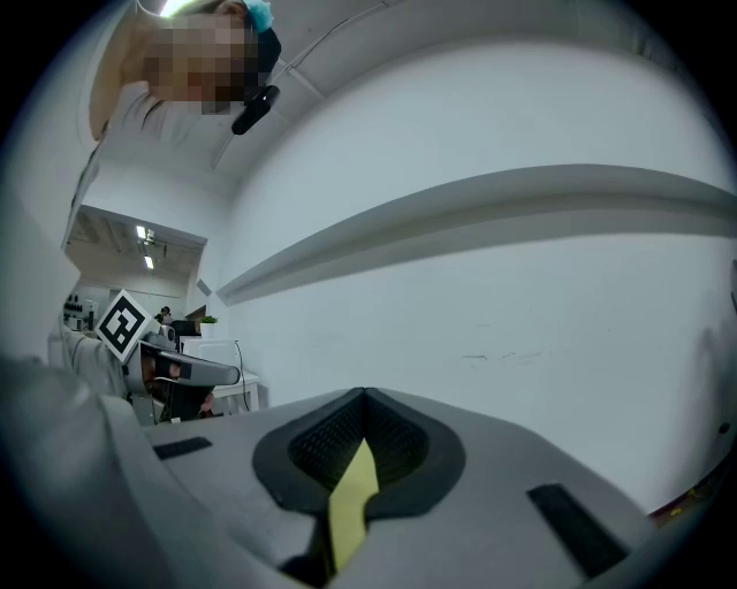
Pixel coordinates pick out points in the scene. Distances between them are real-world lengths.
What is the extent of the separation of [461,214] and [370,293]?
0.448m

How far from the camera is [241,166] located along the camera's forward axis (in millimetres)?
1621

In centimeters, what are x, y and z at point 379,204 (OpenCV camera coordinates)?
(3.5, -30.9, 52.1)

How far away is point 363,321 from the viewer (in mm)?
689

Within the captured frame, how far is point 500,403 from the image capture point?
401mm

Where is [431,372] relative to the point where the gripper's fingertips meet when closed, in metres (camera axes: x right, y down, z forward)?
(0.212, 0.186, 0.422)

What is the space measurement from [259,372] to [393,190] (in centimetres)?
138.8

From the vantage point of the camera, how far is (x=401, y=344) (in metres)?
0.595

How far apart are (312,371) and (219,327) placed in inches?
62.24

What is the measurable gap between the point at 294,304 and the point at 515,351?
1.010m

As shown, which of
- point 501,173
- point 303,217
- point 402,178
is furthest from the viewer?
point 303,217

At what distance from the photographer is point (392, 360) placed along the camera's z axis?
0.605 m

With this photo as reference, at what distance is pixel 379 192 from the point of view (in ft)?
1.733

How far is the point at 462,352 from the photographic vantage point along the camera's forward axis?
1.600 ft

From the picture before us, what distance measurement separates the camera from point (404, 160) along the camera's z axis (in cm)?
49.2

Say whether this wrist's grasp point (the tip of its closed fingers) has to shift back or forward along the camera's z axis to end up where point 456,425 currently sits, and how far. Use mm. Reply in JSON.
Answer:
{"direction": "back", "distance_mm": 46}

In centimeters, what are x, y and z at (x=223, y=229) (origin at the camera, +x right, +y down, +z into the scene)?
(-179.4, -86.8, 170.2)

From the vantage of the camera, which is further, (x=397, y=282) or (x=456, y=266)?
(x=397, y=282)

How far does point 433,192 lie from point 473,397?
635 mm

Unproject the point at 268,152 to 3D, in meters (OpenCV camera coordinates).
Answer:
(-1.068, -1.575, 1.375)

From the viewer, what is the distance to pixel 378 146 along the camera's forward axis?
0.565 m

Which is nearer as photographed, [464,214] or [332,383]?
[464,214]

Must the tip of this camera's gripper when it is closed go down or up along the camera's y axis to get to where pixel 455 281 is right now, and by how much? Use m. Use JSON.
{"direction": "up", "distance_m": 0.111}

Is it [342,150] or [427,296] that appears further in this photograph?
[342,150]

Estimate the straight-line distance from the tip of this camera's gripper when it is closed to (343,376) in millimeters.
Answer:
669

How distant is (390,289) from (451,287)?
217mm

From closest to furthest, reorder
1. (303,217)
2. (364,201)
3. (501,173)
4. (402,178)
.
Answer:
(501,173) < (402,178) < (364,201) < (303,217)
